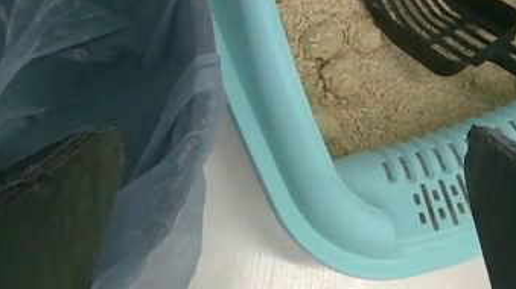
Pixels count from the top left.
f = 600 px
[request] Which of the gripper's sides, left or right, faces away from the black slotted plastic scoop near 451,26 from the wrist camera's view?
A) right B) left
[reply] B)
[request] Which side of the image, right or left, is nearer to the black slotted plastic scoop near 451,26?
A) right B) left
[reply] A)
